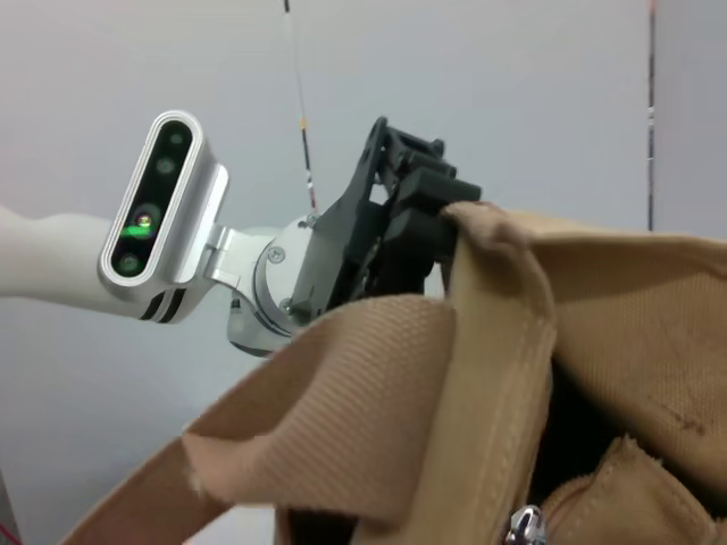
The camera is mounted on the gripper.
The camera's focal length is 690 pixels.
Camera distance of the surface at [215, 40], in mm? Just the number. 701
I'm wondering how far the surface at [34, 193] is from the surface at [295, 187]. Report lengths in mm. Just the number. 266
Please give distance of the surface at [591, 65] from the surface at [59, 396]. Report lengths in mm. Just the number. 694
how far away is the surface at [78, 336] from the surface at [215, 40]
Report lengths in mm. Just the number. 349
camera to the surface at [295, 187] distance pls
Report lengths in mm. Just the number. 754
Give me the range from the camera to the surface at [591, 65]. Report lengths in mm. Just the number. 763
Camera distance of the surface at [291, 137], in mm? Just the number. 738
